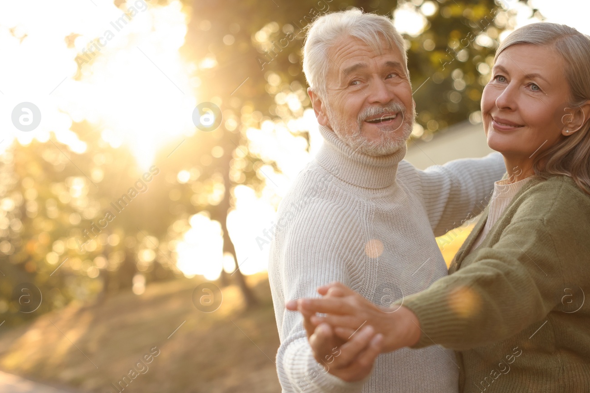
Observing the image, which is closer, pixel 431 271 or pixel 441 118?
pixel 431 271

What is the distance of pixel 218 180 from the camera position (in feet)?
58.8

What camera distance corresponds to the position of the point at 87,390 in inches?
605

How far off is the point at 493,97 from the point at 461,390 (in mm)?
1140

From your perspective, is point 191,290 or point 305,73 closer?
point 305,73

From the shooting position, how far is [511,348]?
218 centimetres

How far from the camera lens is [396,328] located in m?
1.53

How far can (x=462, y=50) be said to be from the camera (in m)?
8.31

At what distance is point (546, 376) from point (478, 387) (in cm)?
27

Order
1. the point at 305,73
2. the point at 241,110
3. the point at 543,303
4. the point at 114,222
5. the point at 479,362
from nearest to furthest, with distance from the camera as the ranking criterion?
the point at 543,303 → the point at 479,362 → the point at 305,73 → the point at 241,110 → the point at 114,222

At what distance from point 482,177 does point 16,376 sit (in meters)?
21.8

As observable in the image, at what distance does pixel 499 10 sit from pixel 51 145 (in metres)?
11.1

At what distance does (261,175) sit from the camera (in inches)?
734

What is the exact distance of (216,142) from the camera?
46.7 feet

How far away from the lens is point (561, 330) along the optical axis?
2.08m

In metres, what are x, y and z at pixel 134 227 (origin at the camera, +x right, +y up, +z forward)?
(-4.20, -0.82, 16.49)

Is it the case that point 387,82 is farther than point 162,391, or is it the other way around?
point 162,391

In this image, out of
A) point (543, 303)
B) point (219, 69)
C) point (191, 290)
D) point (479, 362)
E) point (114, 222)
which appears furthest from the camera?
point (191, 290)

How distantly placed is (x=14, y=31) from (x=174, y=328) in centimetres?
1138

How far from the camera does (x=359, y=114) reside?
252cm

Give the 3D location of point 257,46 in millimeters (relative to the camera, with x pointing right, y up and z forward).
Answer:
(-490, 1965, 8296)

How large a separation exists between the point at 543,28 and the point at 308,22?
17.1ft

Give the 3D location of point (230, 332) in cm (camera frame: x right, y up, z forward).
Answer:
(-144, -306, 1416)
